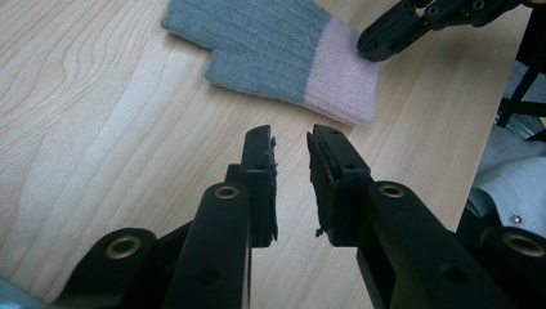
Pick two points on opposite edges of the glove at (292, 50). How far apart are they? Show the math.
True span ≈ 15.6 cm
Opposite edges: (165, 12), (376, 76)
Apparent span = √((376 − 165)² + (76 − 12)²) = 220 px
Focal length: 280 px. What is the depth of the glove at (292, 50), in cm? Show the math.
Depth = focal length × true span / apparent span = 280 × 15.6 / 220 = 19.9 cm
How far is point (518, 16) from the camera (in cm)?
30.1
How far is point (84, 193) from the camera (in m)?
0.15
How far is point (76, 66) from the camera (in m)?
0.17
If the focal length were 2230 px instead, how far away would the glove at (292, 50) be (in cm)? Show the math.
Depth = focal length × true span / apparent span = 2230 × 15.6 / 220 = 158.1 cm
